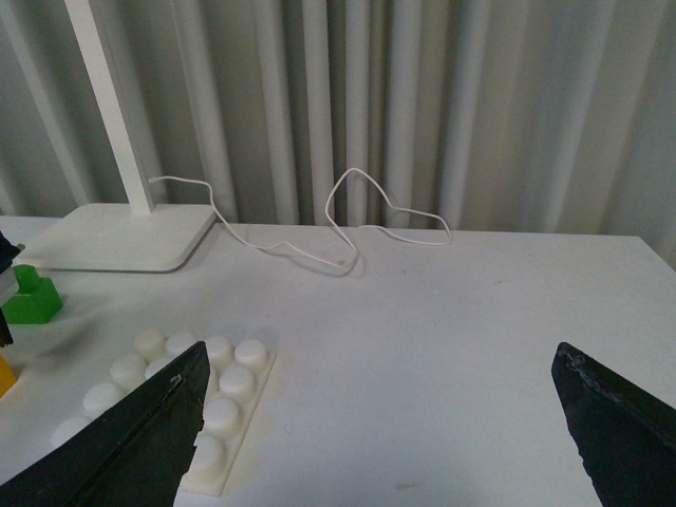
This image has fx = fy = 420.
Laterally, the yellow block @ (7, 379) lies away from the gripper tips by 11 in to the left.
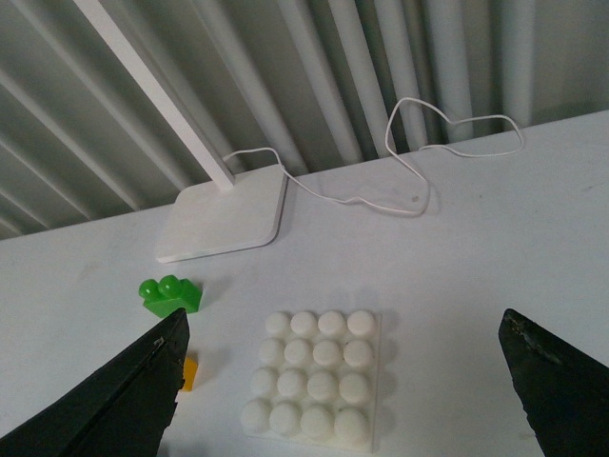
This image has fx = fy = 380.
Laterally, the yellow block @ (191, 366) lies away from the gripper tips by 5 in to the left.
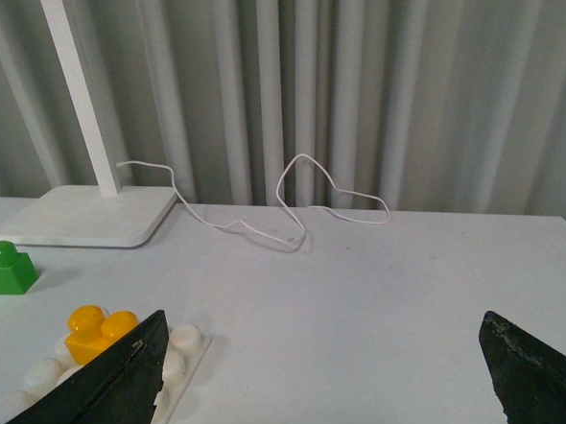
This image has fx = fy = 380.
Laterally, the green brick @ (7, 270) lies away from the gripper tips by 12 in to the left.
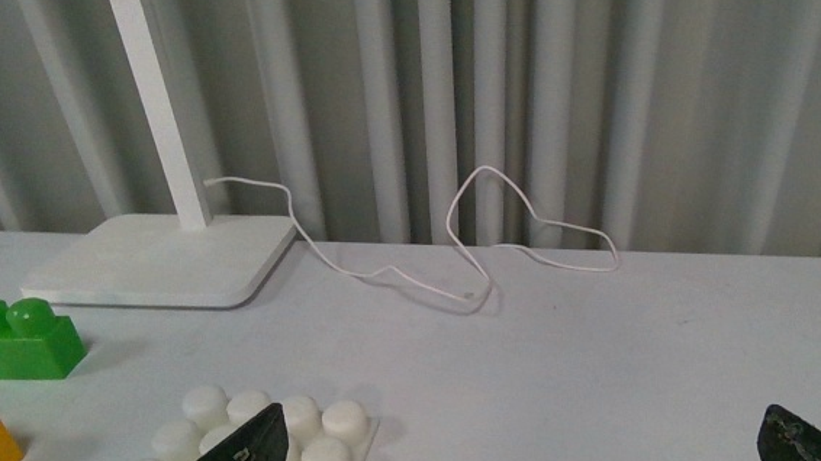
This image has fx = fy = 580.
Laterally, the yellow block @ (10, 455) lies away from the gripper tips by 11 in to the left.
